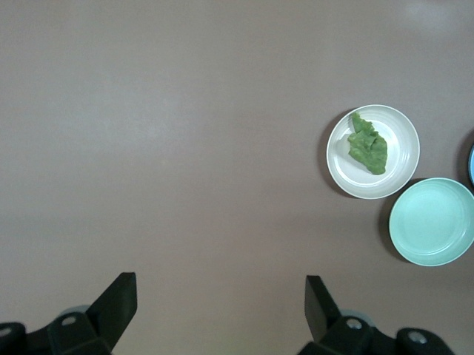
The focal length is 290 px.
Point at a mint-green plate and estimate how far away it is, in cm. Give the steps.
Position in the image: (432, 216)
Opposite edges: (431, 178), (431, 265)
Apparent span = 265 - 178 = 87 px
Physical span ≈ 19.6 cm
Distance = focal length * physical span / apparent span = 290 * 19.6 / 87 = 65.3 cm
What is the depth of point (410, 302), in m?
0.665
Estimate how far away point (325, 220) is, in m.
0.638
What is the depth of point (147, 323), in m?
0.657
